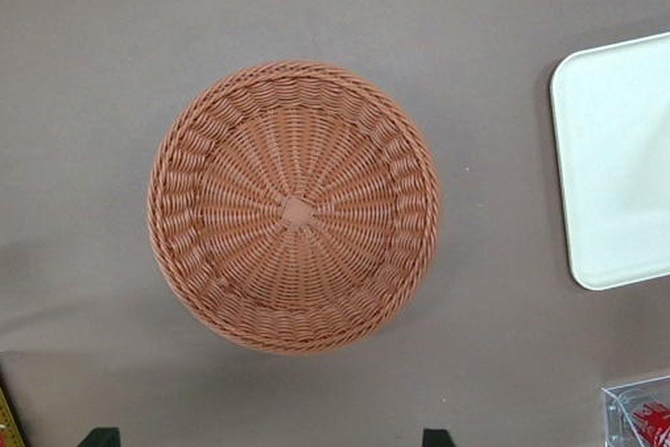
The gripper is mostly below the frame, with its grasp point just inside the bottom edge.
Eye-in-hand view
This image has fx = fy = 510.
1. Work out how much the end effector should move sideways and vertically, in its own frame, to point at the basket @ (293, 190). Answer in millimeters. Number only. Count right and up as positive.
-7, 75
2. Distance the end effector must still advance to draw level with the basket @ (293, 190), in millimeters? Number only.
406
